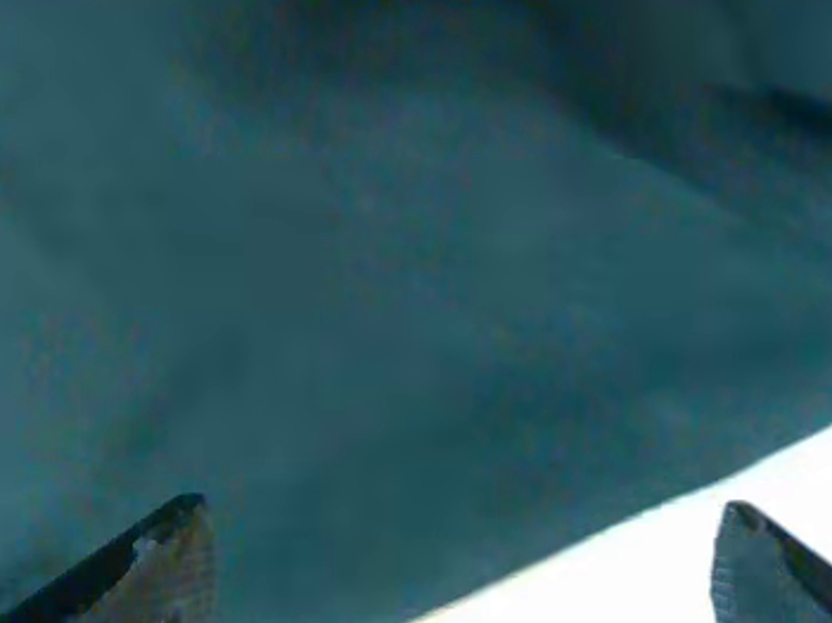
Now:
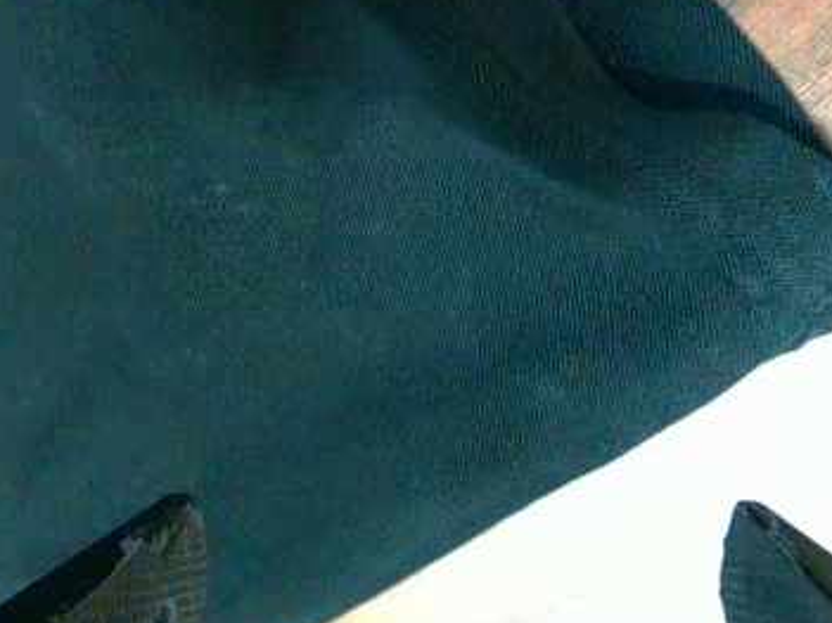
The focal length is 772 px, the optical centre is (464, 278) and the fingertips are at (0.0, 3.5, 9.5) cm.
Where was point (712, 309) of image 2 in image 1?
out of view
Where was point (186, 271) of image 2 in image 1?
[312, 268]
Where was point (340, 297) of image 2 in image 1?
[466, 302]
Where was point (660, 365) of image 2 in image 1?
[788, 389]
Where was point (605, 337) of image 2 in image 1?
[735, 359]
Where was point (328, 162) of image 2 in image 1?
[465, 165]
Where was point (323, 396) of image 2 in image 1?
[440, 400]
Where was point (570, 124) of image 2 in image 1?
[715, 139]
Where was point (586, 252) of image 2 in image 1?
[724, 272]
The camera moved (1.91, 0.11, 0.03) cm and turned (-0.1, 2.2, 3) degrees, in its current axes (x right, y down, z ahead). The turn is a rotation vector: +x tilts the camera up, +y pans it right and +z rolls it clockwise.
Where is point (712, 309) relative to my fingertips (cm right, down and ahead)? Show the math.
Match in image 1: out of view, so can't triangulate
Depth by eye ≈ 14.1 cm
Right of the camera = (x - centre x) · depth / focal length = (712 - 464) · 14.1 / 772 = 4.5 cm
Down from the camera = (y - centre y) · depth / focal length = (309 - 278) · 14.1 / 772 = 0.6 cm
Offset = (right, down, depth) - fingertips = (4.5, 0.6, 14.1) - (0.0, 3.5, 9.5) = (4.5, -2.9, 4.6) cm
Between the fingers? no
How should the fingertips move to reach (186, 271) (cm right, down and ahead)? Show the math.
Match in image 1: (312, 268)
Lens distortion: small
Without the rotation = (312, 268) rotated by (0.1, -2.2, -3) degrees = (281, 275)
Disparity in x = 281 - 186 = 95 px
Pixels from centre = 281 - 464 = -183 px
Depth = (focal length · move right - pixels from centre · move ahead) / disparity = (772 · 1.91 - (-183) · 0.03) / 95 = (1474.52 - (-5.49)) / 95 = 1480.01 / 95 = 15.6 cm
Right of the camera = (x - centre x) · depth / focal length = (186 - 464) · 15.6 / 772 = -5.6 cm
Down from the camera = (y - centre y) · depth / focal length = (271 - 278) · 15.6 / 772 = -0.1 cm
Offset = (right, down, depth) - fingertips = (-5.6, -0.1, 15.6) - (0.0, 3.5, 9.5) = (-5.6, -3.6, 6.1) cm
Between the fingers? no
